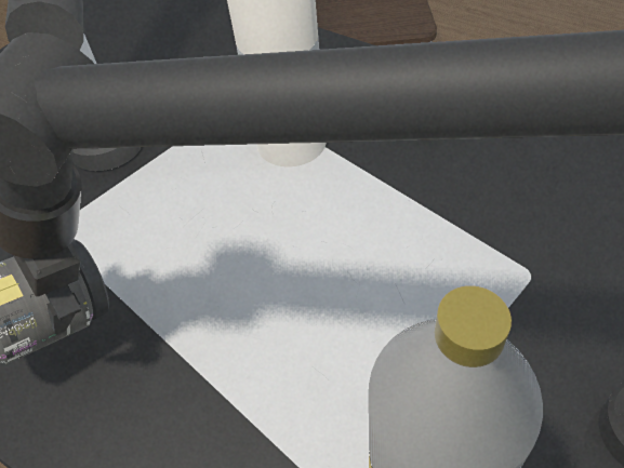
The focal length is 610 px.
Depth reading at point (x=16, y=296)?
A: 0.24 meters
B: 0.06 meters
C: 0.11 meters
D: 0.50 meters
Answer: D: 0.50 meters
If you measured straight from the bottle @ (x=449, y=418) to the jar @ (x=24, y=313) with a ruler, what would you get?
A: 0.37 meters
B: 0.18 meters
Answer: A: 0.37 meters
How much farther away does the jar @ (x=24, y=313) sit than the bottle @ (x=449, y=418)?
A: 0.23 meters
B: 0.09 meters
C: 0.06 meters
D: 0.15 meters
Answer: A: 0.23 meters
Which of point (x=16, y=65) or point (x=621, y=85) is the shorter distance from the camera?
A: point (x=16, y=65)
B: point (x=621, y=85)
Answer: B: point (x=621, y=85)
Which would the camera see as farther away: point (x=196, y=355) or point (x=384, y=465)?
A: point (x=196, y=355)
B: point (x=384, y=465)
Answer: A: point (x=196, y=355)
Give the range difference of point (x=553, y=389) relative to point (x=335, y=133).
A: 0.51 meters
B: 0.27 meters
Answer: B: 0.27 meters
